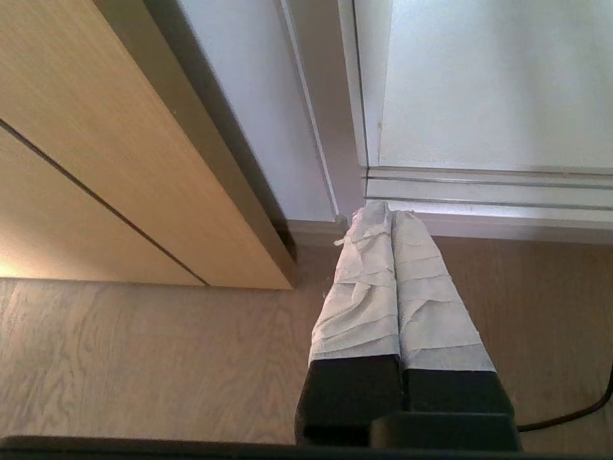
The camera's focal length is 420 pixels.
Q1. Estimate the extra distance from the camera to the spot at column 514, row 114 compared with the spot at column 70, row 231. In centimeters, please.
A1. about 16.2 cm

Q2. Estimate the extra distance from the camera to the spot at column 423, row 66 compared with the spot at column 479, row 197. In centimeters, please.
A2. about 13.7 cm

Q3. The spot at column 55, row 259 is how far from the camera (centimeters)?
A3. about 69.5 cm

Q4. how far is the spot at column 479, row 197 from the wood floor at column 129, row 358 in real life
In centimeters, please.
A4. about 65.7 cm

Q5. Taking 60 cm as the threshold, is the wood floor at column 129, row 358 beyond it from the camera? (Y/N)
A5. Y

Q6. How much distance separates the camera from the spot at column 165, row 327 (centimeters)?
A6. about 74.5 cm

